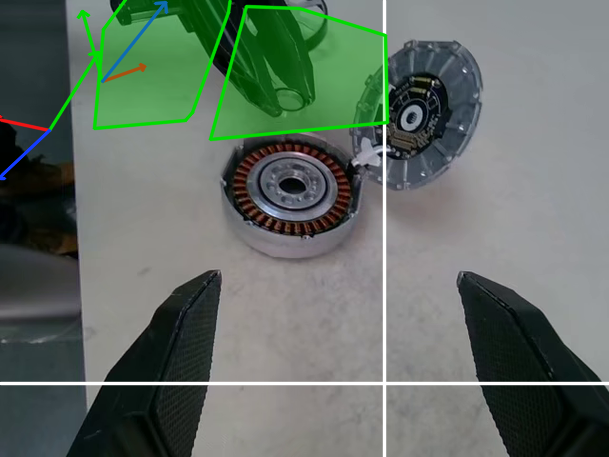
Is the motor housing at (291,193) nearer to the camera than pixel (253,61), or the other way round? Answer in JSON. {"result": "pixel (253,61)"}
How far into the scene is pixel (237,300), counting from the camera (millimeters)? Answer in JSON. {"result_mm": 213}
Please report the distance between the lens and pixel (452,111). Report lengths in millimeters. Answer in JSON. {"result_mm": 195}
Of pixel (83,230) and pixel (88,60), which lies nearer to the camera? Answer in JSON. {"result": "pixel (83,230)"}
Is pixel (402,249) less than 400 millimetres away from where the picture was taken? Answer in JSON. {"result": true}
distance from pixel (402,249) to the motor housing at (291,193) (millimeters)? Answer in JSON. {"result_mm": 81}
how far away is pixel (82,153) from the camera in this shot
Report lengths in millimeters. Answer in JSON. {"result_mm": 257}
